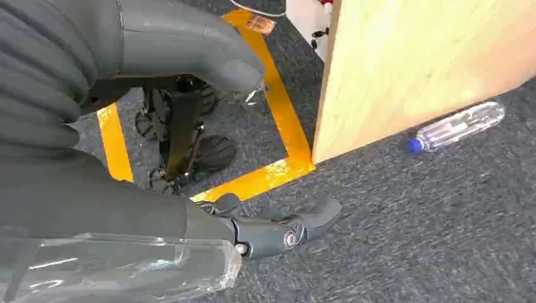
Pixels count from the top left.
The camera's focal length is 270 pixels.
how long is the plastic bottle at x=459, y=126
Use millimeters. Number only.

269

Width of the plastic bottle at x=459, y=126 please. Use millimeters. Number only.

62

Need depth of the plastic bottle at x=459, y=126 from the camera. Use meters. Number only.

0.684

